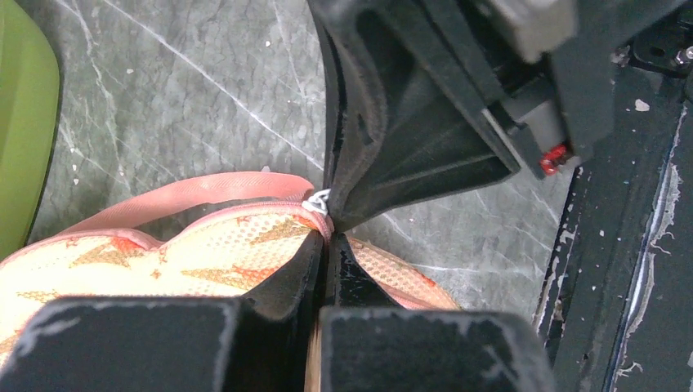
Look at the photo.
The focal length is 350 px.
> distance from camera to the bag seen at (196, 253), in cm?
16.5 cm
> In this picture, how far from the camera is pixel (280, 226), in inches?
5.9 in
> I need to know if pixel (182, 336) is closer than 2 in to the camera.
Yes
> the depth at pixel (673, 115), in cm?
26.1 cm
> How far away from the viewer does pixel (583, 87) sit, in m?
0.069 m
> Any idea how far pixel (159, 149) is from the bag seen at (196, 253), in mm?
138 mm
